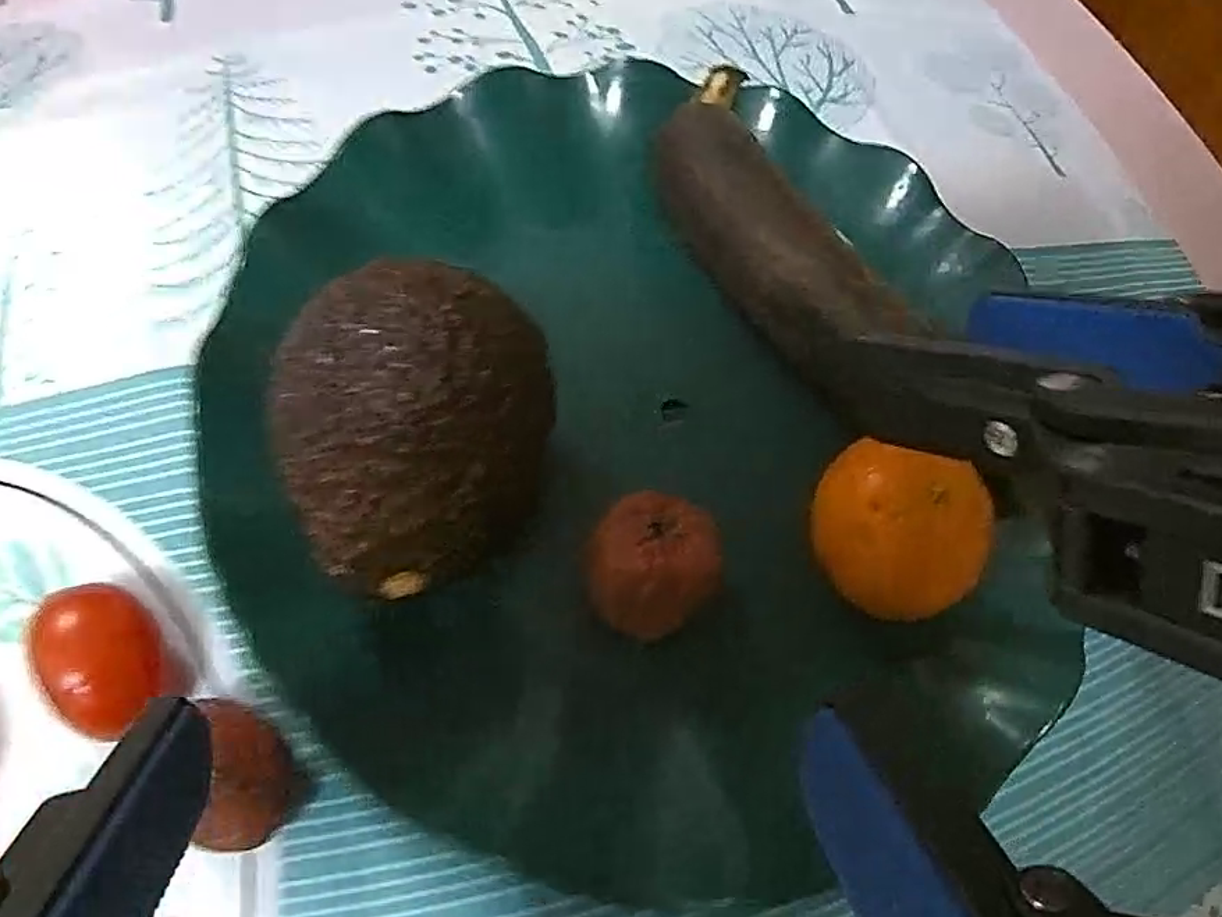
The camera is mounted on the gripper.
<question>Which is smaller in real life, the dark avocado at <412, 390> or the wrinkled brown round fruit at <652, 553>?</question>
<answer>The wrinkled brown round fruit</answer>
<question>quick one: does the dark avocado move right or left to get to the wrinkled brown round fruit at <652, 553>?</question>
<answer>Right</answer>
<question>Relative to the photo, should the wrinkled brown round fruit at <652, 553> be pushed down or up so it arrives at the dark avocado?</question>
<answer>Up</answer>
